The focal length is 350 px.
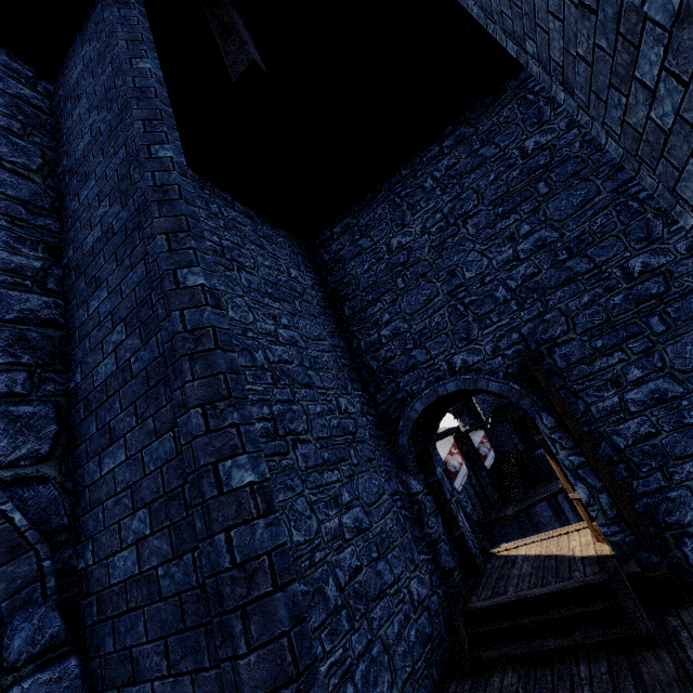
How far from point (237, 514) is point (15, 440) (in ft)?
7.04

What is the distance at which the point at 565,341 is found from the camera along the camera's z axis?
259 inches

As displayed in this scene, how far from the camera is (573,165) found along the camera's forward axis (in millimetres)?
7016

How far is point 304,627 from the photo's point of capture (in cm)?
186

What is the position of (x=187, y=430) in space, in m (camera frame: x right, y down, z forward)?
(-1.00, 0.53, 2.19)

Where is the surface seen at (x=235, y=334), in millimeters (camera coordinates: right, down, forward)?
(-1789, -201, 5586)

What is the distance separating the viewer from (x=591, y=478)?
232 inches

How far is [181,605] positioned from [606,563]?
19.7 ft

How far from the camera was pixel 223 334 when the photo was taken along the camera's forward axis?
2543mm

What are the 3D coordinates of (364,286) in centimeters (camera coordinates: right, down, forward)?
(47, -159, 916)

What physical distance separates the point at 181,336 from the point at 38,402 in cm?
170

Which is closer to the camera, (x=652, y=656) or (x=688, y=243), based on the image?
(x=652, y=656)

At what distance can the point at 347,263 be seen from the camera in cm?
957

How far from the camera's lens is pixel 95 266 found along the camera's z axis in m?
3.33

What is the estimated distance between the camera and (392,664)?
4699mm

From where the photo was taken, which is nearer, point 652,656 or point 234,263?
point 652,656

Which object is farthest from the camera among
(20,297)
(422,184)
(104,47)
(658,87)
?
(422,184)

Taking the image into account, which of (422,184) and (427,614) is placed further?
(422,184)

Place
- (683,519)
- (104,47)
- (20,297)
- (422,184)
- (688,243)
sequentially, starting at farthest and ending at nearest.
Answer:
(422,184), (688,243), (683,519), (104,47), (20,297)

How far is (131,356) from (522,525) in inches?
1180

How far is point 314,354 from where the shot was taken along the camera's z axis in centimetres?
734

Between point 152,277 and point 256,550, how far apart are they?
2.15m

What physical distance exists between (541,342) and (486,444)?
2280 centimetres
